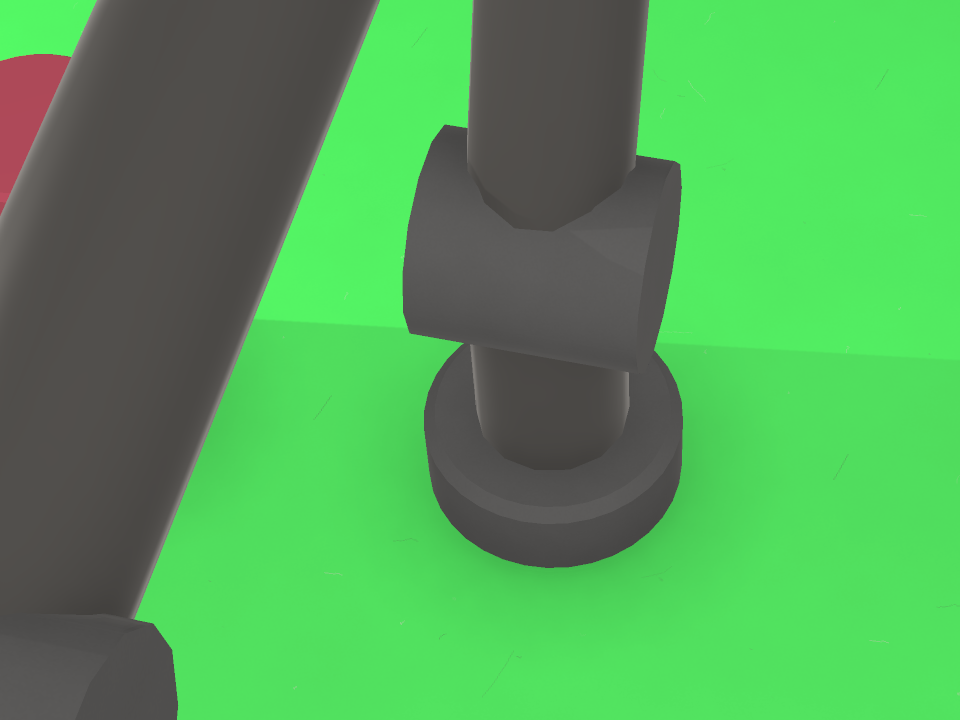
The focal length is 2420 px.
What's the camera's distance to the spot at [91, 204] (m)?
It's roughly 0.435 m from the lens.

Camera-wise, the spot at [109, 372] or the spot at [378, 413], which is closer?
Going with the spot at [109, 372].

Which one is farther, camera-wise: the spot at [250, 57] or the spot at [561, 372]?
The spot at [561, 372] sits farther back.

Camera-to-spot at [613, 434] range (m)?
The camera is 0.796 m from the spot at [613, 434].

Let me know the depth of the spot at [179, 692]. (in m)
It's 0.792 m away.

how far between the spot at [378, 413] and the spot at [613, 434]
(in m)
My estimate is 0.100 m.

Distance, the spot at [561, 372] to the spot at [91, 204] (m)?
roughly 0.331 m

how far the spot at [250, 57] from the spot at [109, 372]
(in m)
0.067 m

